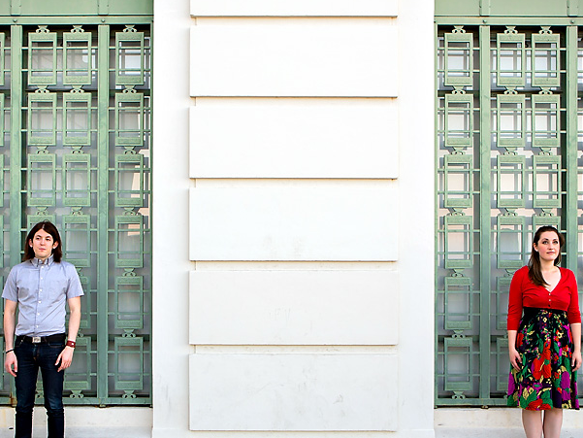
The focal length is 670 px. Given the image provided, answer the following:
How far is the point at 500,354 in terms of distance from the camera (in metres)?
5.69

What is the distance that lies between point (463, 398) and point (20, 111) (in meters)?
4.52

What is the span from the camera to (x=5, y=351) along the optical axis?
5.46 metres

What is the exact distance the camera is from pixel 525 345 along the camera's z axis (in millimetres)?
5056

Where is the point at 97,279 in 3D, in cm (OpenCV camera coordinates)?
(-167, 52, 574)

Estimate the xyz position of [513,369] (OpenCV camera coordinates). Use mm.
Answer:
(1704, 1153, 5108)

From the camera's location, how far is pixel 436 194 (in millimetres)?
5679

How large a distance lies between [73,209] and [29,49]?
143cm

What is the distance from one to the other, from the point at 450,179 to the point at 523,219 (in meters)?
0.71

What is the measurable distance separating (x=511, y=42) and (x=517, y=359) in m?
2.69

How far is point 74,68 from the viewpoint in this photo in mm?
5814

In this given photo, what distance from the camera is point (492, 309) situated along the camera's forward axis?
18.8 ft

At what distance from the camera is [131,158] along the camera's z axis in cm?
572

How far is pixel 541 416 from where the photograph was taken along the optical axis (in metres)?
5.29

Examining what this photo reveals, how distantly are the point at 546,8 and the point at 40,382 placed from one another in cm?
542

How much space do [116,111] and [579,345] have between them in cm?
420

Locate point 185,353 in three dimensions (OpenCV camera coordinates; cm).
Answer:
(-86, 110, 543)

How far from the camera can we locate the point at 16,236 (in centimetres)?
571
